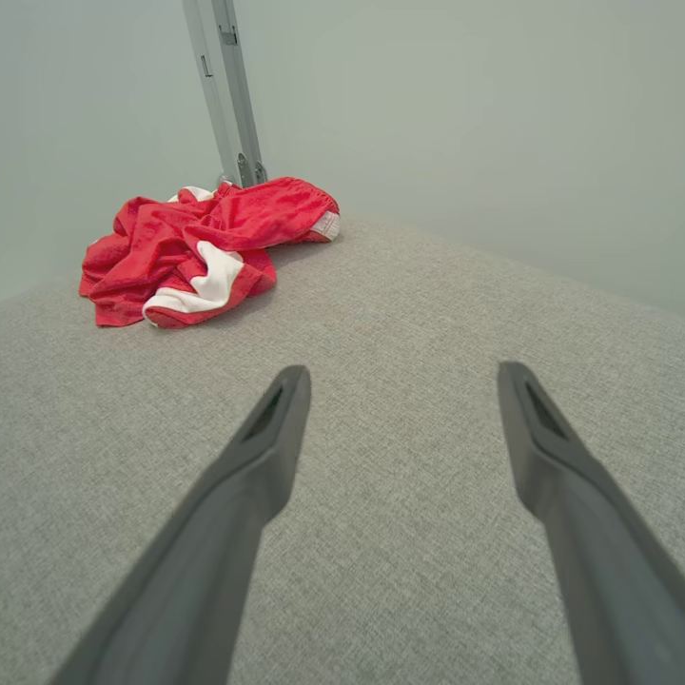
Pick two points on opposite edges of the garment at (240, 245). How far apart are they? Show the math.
Physical size ≈ 22.5 cm
Edge pixels: (82, 278), (338, 225)
Size in the image = √((338 - 82)² + (278 - 225)²) = 261 px
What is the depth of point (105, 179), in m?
0.839
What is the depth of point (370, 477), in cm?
22.9
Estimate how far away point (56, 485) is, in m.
0.242
